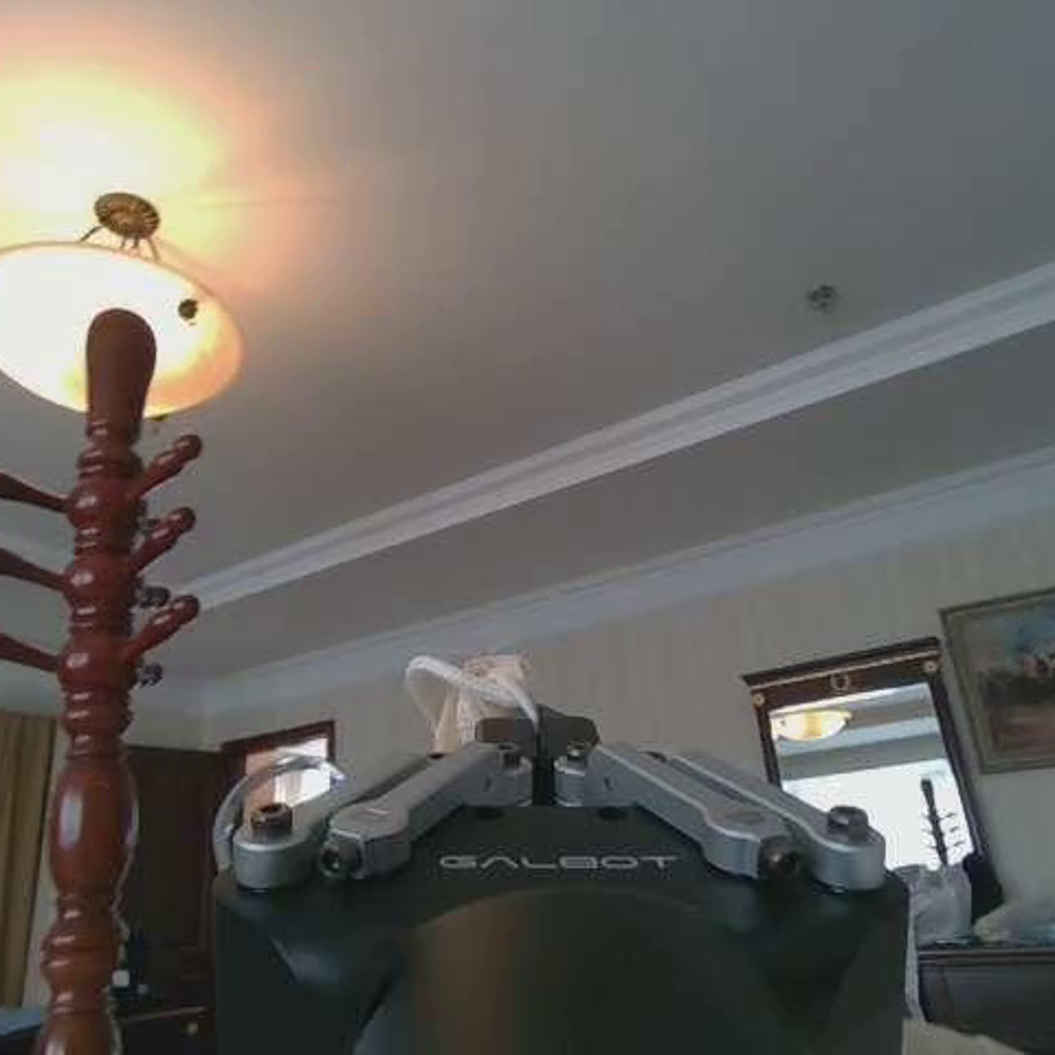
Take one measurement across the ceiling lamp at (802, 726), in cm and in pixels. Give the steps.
True size ≈ 28.0 cm
Edges: (772, 729), (846, 722)
Size in the image = √((846 − 772)² + (729 − 722)²) = 74 px
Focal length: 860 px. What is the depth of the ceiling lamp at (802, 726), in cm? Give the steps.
Distance from the camera = focal length × true size / size in the image = 860 × 28.0 / 74 = 325.4 cm
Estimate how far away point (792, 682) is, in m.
3.450
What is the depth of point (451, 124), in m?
1.828
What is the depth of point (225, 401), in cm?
274.0
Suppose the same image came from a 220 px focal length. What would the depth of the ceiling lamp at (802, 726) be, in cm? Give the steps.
Distance from the camera = focal length × true size / size in the image = 220 × 28.0 / 74 = 83.2 cm
